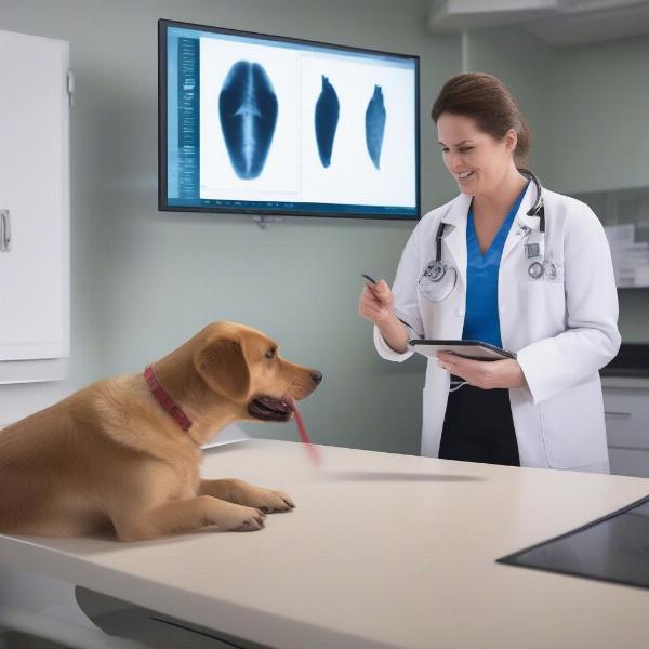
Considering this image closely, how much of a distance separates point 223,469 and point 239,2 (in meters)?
2.01

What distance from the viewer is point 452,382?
2256 millimetres

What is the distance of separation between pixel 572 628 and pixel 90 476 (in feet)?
2.34

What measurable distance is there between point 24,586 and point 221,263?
150 centimetres

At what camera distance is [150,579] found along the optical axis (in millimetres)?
1080

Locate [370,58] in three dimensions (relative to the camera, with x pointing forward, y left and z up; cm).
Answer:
(326, -17, 96)

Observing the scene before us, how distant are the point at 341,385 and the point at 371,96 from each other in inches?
43.8

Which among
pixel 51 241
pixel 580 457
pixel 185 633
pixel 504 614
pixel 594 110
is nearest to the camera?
pixel 504 614

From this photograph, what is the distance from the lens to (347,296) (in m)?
3.57

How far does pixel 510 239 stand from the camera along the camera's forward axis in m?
2.21

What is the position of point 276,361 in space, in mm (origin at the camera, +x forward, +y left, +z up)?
(1509, 81, -63)

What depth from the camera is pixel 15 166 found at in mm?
2535

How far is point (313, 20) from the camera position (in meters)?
3.42

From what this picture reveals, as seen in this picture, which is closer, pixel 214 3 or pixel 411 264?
pixel 411 264

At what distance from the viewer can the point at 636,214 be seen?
4.07 metres

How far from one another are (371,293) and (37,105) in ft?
3.78

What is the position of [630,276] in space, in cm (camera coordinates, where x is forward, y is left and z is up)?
(402, -137, 22)

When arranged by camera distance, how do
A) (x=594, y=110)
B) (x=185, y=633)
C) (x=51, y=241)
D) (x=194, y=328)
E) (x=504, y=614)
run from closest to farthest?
(x=504, y=614)
(x=185, y=633)
(x=51, y=241)
(x=194, y=328)
(x=594, y=110)

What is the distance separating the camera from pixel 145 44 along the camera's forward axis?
2.94m

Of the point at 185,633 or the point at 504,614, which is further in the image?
the point at 185,633

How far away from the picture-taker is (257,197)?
9.93 feet

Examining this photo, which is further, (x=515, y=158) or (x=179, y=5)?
(x=179, y=5)

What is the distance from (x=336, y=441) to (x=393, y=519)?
86.4 inches
